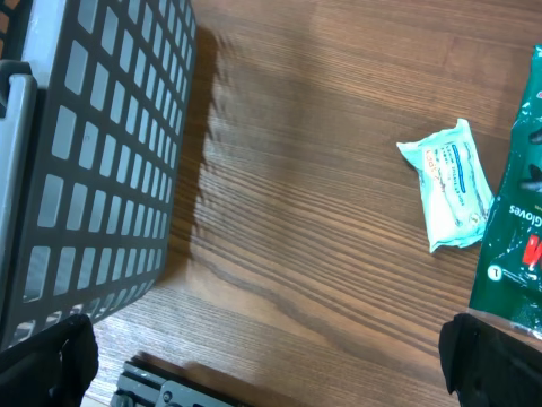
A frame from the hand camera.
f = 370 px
Query: How much reach is still needed along the approach axis to get level with the small teal packet at [457, 198]?
[1] 11.6 cm
[2] 25.3 cm
Result: 2
Query: sideways offset the small teal packet at [457, 198] vs gripper
[1] left: 18.0 cm
[2] right: 18.0 cm
Result: 2
